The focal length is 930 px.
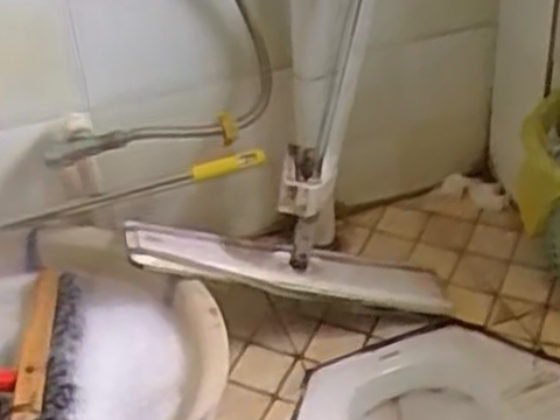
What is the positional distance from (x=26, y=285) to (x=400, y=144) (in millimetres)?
585

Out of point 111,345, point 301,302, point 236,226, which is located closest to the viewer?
point 111,345

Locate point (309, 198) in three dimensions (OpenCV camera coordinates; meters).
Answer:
(0.037, -0.014, 1.147)

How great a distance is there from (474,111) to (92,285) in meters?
0.671

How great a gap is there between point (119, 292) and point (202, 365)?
18.1cm

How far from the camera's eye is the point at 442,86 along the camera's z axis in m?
1.383

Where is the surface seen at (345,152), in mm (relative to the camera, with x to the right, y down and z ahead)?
(100, -87, 1400)

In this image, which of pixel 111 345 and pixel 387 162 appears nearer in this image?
pixel 111 345

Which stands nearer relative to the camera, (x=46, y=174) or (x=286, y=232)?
(x=46, y=174)

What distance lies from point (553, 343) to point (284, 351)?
1.205 ft

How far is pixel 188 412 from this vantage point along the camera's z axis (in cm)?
99.9

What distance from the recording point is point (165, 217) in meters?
1.312

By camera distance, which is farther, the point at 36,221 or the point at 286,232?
the point at 286,232

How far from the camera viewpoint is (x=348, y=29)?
1182mm

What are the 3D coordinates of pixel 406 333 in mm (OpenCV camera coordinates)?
(172, 167, 1253)

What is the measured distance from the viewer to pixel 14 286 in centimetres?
124.7

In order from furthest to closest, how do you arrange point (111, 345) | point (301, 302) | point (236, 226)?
point (236, 226) → point (301, 302) → point (111, 345)

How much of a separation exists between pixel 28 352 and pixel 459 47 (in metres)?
0.721

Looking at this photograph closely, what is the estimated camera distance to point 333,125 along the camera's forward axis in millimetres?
1226

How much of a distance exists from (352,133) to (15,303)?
518 mm

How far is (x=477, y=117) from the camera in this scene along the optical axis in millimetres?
1499

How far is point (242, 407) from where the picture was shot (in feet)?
3.962

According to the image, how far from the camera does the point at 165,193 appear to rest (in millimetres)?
1267
